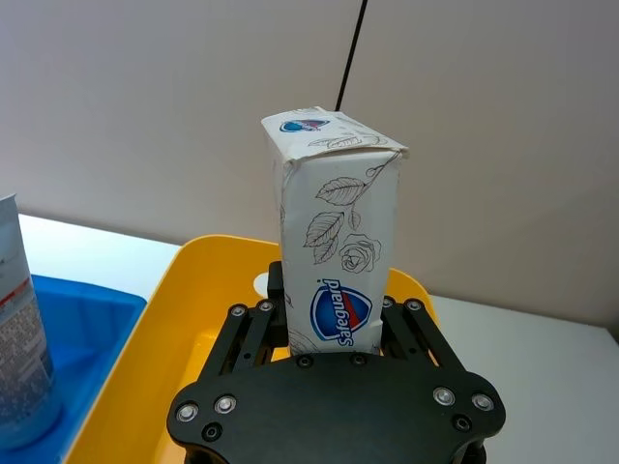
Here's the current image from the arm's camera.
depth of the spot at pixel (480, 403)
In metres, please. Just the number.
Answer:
0.11
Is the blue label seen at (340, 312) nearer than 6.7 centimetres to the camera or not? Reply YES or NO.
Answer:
NO
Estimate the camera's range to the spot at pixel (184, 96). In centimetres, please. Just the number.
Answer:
35
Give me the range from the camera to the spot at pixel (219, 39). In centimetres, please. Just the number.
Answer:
32
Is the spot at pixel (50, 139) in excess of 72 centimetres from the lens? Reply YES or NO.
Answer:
NO
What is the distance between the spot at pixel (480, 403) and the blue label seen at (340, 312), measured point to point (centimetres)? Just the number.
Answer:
5
